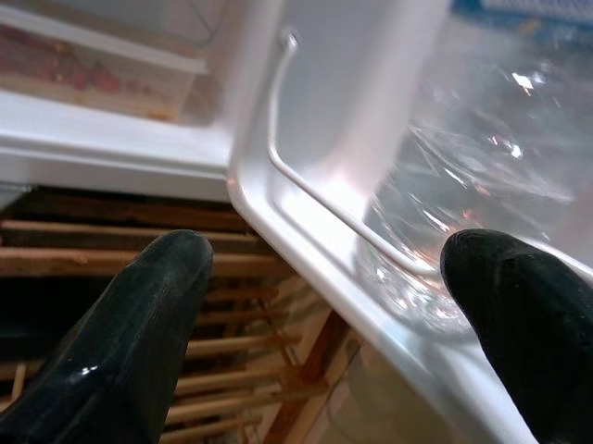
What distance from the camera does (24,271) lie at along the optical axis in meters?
0.210

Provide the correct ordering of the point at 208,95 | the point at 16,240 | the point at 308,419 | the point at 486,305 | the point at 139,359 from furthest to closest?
the point at 308,419 → the point at 208,95 → the point at 16,240 → the point at 486,305 → the point at 139,359

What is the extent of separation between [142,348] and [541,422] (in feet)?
0.241

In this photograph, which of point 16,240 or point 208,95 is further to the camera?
point 208,95

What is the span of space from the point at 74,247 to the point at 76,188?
0.052m

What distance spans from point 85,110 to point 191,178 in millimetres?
111

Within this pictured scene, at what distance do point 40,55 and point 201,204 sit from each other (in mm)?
166

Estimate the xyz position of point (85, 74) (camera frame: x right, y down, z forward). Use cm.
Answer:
(-17.2, -11.7, 30.4)

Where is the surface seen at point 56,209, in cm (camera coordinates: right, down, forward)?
(-17.0, -0.6, 26.3)

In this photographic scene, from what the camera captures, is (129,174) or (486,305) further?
(129,174)

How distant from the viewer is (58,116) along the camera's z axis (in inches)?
11.21

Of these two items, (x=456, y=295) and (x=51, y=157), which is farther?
(x=51, y=157)

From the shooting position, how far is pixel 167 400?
71 mm

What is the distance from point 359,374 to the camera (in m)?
0.400

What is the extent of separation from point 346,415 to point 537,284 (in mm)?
432

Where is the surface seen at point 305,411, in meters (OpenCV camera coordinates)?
(0.012, 0.240, 0.458)

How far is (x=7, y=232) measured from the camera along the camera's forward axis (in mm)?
222

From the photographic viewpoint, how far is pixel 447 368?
116 millimetres

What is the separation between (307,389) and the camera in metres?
0.429

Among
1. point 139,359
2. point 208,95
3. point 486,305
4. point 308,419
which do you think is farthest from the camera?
point 308,419

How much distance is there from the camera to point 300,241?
0.193 meters

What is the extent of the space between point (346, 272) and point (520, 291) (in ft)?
0.352

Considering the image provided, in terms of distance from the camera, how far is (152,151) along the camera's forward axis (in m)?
0.282
